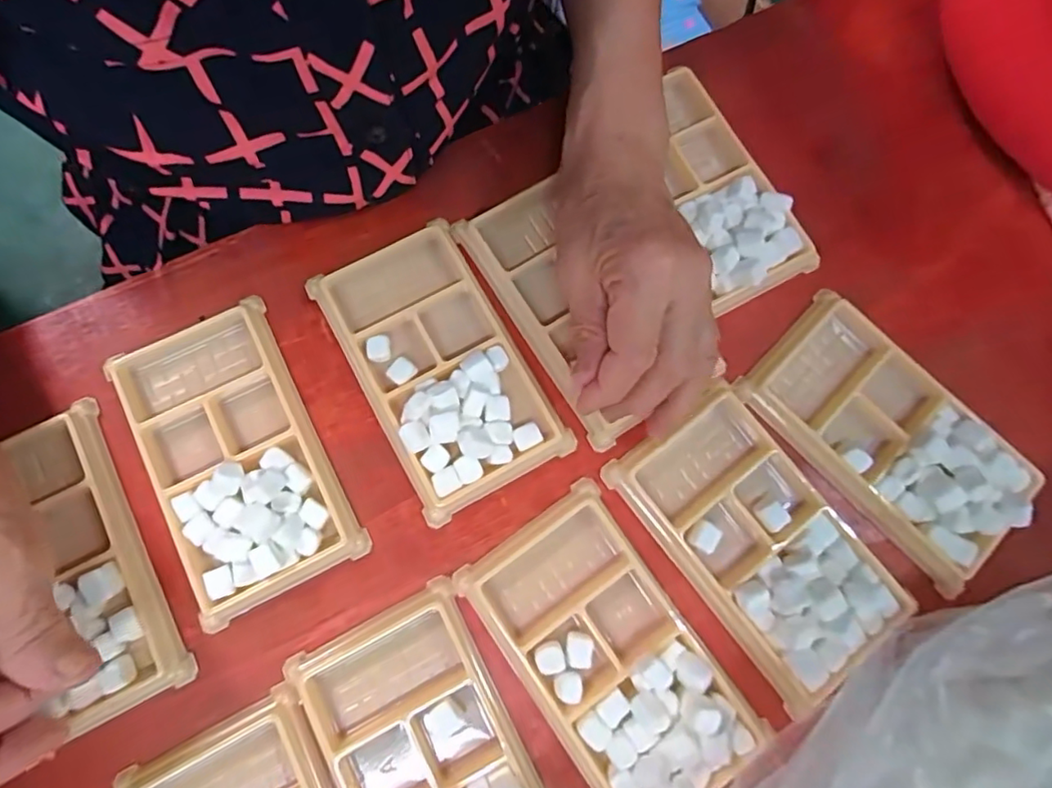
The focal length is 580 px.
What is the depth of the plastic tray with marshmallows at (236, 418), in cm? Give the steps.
Endpoints: (171, 334), (287, 590)
True size ≈ 13.2 cm
Apparent size = √((287 − 171)² + (590 − 334)²) = 281 px
Depth = focal length × true size ÷ apparent size = 580 × 13.2 ÷ 281 = 27.2 cm
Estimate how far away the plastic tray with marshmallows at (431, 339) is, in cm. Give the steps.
Endpoints: (378, 249), (503, 484)
True size ≈ 13.0 cm
Apparent size = √((503 − 378)² + (484 − 249)²) = 266 px
Depth = focal length × true size ÷ apparent size = 580 × 13.0 ÷ 266 = 28.3 cm
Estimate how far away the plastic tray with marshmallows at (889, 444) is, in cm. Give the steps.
Endpoints: (785, 332), (1001, 542)
True size ≈ 14.3 cm
Apparent size = √((1001 − 785)² + (542 − 332)²) = 301 px
Depth = focal length × true size ÷ apparent size = 580 × 14.3 ÷ 301 = 27.6 cm
